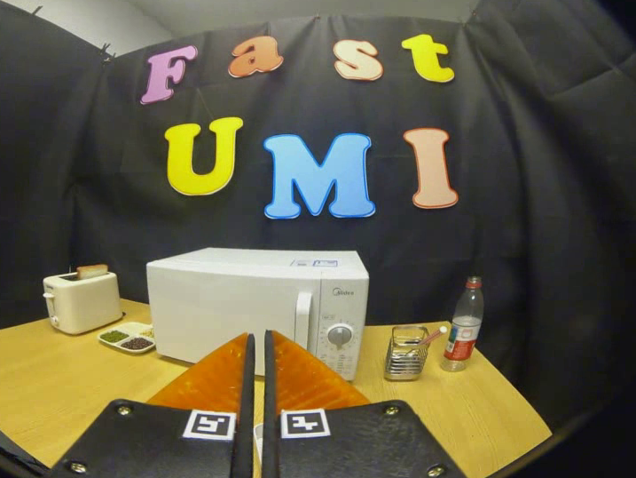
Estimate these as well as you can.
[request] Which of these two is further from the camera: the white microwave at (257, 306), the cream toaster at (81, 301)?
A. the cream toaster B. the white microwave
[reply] A. the cream toaster
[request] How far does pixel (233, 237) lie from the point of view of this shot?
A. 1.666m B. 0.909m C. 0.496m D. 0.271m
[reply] B. 0.909m
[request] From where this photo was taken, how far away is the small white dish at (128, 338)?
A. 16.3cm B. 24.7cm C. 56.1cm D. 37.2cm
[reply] C. 56.1cm
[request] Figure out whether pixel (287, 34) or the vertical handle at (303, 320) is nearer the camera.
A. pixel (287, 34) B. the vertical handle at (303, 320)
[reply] B. the vertical handle at (303, 320)
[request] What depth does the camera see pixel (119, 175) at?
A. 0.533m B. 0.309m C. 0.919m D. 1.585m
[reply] C. 0.919m
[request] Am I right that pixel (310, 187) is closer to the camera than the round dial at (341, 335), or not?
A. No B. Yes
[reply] A. No
